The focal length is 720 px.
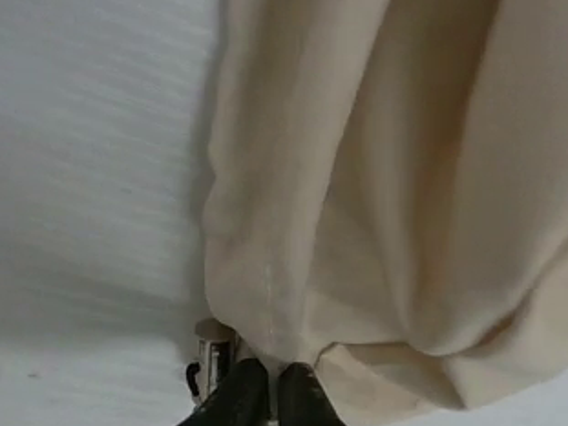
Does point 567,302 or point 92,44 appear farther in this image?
point 567,302

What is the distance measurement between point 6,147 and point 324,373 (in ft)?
0.259

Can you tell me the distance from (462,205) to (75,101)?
0.074 metres

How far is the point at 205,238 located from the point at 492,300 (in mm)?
58

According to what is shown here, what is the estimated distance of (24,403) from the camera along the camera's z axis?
15.2 cm

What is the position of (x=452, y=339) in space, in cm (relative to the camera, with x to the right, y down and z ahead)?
(3.5, 2.6, 14.4)

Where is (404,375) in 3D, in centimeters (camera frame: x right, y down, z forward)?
(2.7, 3.7, 15.7)

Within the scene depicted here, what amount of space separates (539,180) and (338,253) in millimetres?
43

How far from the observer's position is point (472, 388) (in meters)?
0.156

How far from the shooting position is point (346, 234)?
14.9 cm

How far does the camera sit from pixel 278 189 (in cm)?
13.7

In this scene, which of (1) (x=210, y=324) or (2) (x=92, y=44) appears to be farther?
(1) (x=210, y=324)

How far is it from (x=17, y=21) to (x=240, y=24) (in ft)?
0.120

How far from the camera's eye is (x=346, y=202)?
14.7 centimetres

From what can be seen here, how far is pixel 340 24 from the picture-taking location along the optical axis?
12.7 cm

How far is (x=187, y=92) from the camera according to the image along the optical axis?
13.4 cm

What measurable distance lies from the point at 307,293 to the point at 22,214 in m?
0.058

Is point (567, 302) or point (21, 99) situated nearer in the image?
point (21, 99)

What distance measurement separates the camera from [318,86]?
131 mm

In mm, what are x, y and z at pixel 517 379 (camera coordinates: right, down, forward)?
(53, 38, 157)

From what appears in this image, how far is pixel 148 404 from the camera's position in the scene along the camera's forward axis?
16.0 cm
